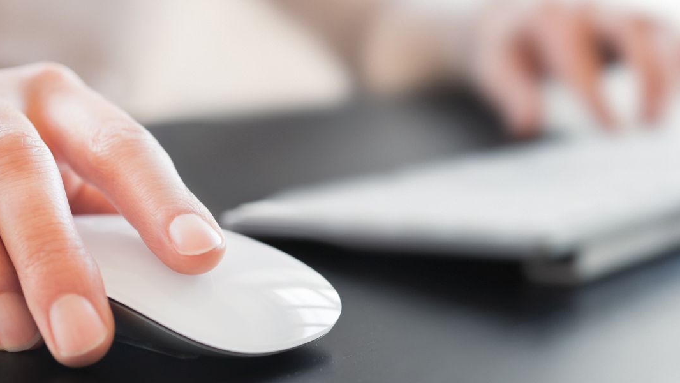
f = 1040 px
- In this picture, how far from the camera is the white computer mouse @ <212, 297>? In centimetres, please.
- Roughly 23.9cm from the viewpoint.
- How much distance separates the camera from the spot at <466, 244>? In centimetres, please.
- About 28.9cm from the camera.
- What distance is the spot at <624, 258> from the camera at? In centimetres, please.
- The depth is 30.2cm.
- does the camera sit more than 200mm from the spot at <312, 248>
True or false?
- True
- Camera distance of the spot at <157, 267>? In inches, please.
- 9.7in, roughly.
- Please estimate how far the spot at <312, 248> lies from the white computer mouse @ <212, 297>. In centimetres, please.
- That's roughly 9.4cm.
